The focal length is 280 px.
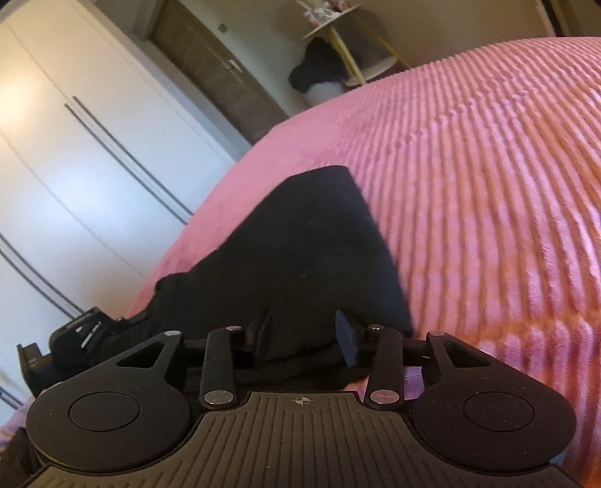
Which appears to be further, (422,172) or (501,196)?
(422,172)

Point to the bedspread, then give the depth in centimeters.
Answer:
[488,187], 18.0 centimeters

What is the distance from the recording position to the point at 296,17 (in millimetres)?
1619

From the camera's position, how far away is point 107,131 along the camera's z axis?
1162 millimetres

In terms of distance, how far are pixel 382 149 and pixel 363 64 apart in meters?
1.727

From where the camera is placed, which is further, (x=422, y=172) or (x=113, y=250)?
(x=113, y=250)

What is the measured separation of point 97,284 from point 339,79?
1.972 m

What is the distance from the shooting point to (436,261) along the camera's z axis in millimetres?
174

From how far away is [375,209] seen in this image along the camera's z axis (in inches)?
9.91

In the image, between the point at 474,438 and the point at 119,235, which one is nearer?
the point at 474,438

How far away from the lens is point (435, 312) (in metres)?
0.151

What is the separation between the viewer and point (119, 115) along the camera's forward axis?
1185 mm

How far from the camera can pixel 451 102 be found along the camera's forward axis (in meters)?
0.284

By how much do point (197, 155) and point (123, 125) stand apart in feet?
1.623

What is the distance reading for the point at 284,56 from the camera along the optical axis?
6.787 feet

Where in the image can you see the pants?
(300, 255)

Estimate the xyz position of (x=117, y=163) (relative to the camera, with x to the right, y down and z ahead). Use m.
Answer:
(-1.007, -0.469, 1.228)

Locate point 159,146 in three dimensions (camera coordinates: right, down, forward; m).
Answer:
(-0.812, -0.588, 1.361)

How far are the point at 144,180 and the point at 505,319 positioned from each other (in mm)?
1619

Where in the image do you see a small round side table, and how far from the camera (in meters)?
(345, 50), 1.355 meters
